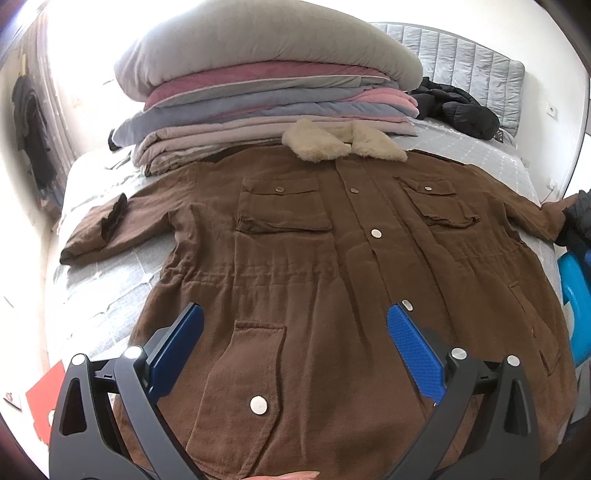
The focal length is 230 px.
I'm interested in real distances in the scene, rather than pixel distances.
Work out how far point column 143, row 237 is from point column 419, row 267. A rough figure will do.
Answer: 38 centimetres
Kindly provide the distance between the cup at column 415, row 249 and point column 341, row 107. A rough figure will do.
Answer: can't see any cup
Point column 394, row 244 is how far from the camera? A rough figure will do.
Answer: 27 centimetres
What distance is the large brown coat at column 313, row 259 from the camera at? A rough figure will do.
Answer: 26 centimetres
Point to a black puffer jacket, then give the depth in centimeters.
Answer: column 458, row 106, 73 centimetres
